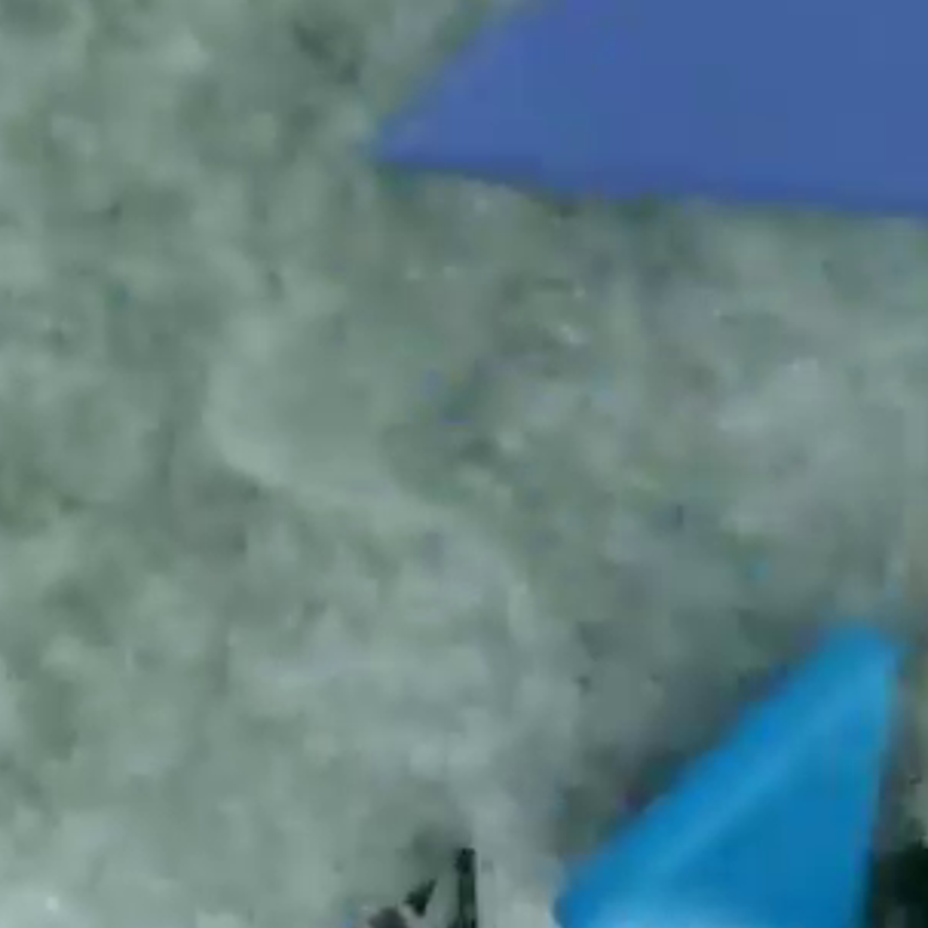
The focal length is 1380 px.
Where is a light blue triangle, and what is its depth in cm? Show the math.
Position in the image: (739, 877)
Opposite edges: (596, 851), (869, 892)
Size in the image = √((869 - 596)² + (892 - 851)²) = 276 px
Actual size ≈ 2.2 cm
Depth = focal length · actual size / size in the image = 1380 · 2.2 / 276 = 11.0 cm
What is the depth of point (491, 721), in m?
0.108
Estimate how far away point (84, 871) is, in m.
0.110
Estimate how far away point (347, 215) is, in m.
0.092
